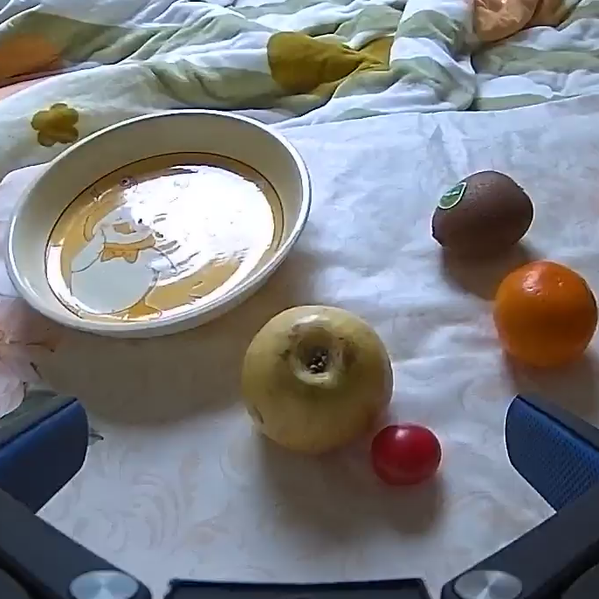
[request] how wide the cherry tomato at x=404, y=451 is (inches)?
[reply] 1.3 in
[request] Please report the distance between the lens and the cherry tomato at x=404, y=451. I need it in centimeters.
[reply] 28.3 cm
